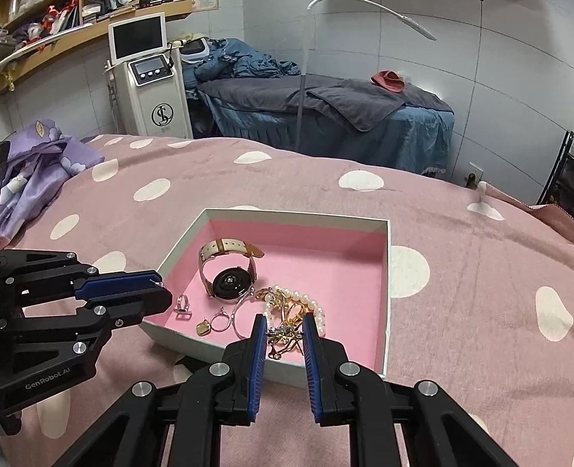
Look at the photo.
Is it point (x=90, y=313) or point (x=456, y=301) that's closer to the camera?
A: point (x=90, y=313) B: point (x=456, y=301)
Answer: A
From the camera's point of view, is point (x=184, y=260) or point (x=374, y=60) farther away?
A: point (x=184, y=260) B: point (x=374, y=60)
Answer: B
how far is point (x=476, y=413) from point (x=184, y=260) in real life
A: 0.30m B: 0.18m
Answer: A
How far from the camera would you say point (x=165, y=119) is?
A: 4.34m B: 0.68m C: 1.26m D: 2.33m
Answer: C
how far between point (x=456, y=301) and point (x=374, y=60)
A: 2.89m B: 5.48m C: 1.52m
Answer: C
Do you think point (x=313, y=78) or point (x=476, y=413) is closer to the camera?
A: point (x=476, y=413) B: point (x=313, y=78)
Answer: A
